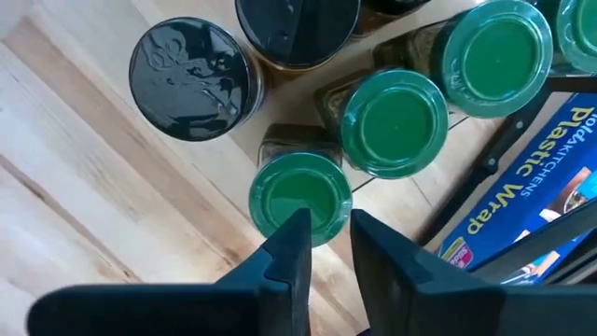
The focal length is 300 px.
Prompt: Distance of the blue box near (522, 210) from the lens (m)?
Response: 0.256

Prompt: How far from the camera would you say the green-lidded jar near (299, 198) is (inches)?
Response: 5.0

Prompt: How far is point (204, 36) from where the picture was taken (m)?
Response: 0.105

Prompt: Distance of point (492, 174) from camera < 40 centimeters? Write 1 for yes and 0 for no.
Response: 1

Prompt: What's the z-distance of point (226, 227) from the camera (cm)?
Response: 29.7

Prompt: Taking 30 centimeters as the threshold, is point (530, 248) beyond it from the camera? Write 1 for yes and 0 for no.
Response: 0

